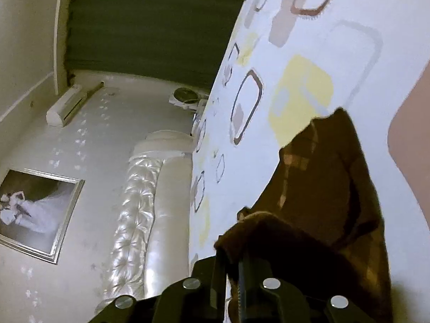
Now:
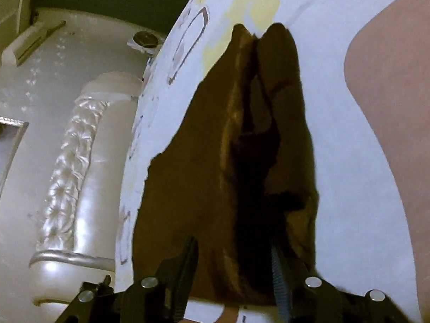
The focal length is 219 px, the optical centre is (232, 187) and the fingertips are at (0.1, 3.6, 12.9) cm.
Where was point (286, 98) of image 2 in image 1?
[358, 166]
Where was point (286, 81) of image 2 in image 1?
[356, 154]
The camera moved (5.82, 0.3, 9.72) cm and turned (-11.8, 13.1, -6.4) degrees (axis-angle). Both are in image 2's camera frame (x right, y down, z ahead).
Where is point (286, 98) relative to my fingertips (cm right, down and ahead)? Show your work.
In image 1: (358, 166)
Lens distortion: too large to triangulate
Estimated depth ≈ 13.8 cm
Right of the camera ≈ 3.7 cm
Down from the camera ≈ -6.2 cm
Offset = (right, down, depth) - fingertips = (3.7, -6.2, 13.8) - (0.1, 3.6, 12.9) = (3.6, -9.8, 0.9) cm
Between the fingers? no
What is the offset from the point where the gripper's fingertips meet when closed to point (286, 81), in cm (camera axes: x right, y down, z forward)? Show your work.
In image 1: (356, 154)
Lens distortion: too large to triangulate
Estimated depth ≈ 14.2 cm
Right of the camera ≈ 3.9 cm
Down from the camera ≈ -7.7 cm
Offset = (right, down, depth) - fingertips = (3.9, -7.7, 14.2) - (0.1, 3.6, 12.9) = (3.8, -11.3, 1.3) cm
Between the fingers? no
